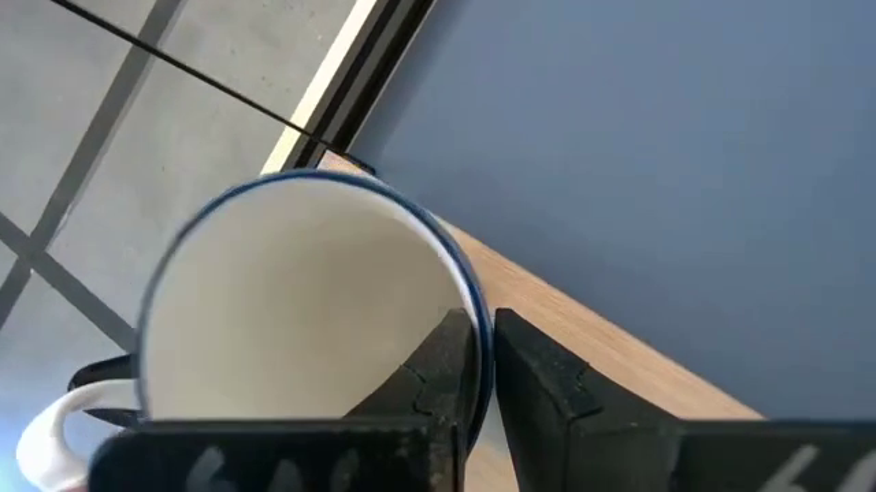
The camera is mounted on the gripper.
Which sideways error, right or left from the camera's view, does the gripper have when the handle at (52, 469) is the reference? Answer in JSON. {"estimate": "right"}
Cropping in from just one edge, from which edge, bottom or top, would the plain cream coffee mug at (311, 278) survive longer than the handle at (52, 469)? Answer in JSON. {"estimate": "bottom"}
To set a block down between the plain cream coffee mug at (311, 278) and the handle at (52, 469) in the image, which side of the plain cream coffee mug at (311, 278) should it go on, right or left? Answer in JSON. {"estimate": "left"}
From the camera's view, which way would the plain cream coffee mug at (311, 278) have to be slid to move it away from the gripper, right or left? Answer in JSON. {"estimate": "left"}
